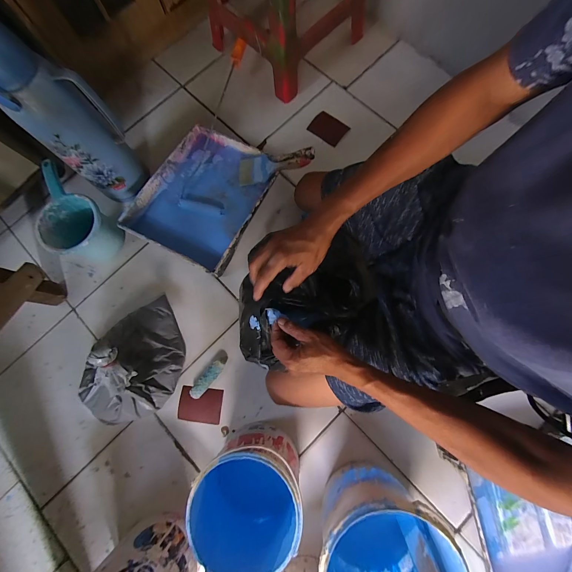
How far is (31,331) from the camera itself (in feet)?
2.141

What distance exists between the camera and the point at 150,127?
752 mm

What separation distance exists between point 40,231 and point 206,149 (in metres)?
0.424

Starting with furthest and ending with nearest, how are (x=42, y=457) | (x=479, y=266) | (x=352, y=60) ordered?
(x=352, y=60) → (x=42, y=457) → (x=479, y=266)

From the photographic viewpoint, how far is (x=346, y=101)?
760 millimetres

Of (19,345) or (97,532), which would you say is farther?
(19,345)

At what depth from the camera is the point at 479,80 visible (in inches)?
10.96

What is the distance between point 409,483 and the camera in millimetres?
558

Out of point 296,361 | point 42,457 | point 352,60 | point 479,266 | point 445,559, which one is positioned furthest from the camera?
point 352,60

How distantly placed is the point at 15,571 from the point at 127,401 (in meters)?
0.420

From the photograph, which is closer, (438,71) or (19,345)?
(19,345)

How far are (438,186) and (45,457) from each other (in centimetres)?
97.3

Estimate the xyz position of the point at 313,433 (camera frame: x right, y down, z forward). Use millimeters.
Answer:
(61, 327, 590)

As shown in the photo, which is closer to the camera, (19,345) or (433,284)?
(433,284)

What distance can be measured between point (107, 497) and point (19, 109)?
0.752 m

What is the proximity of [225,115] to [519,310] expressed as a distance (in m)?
0.787

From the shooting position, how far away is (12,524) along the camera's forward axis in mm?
571

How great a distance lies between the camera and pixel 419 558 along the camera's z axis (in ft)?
1.448

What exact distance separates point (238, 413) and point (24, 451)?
0.480 metres

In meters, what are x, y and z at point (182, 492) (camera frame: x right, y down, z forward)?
(-0.227, 0.453, 0.581)

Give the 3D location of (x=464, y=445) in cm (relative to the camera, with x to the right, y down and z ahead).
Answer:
(19.1, 17.0, 28.4)

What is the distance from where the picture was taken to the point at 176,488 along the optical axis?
58.3 cm

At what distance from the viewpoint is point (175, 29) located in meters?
0.734
